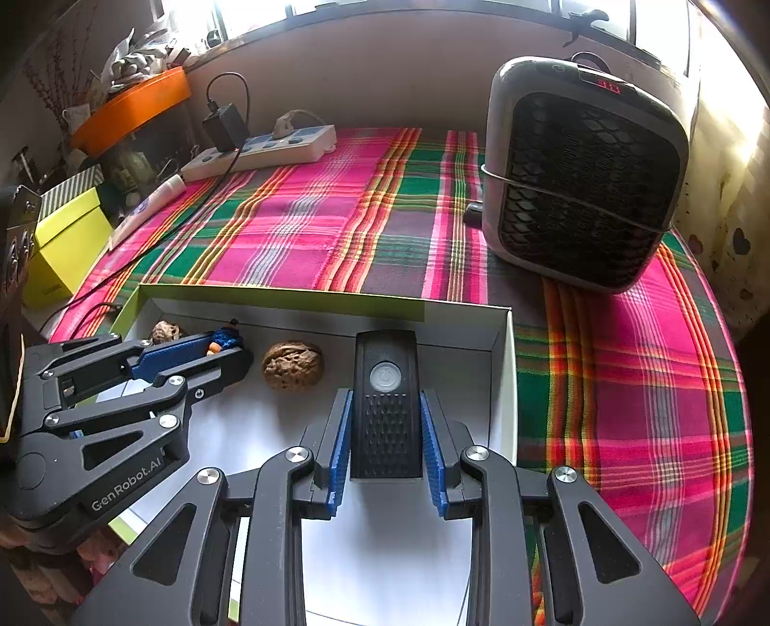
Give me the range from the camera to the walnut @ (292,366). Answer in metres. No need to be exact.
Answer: about 0.13 metres
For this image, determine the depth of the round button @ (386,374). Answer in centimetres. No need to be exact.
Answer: about 12 centimetres
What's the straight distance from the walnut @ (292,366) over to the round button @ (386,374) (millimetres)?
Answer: about 42 millimetres
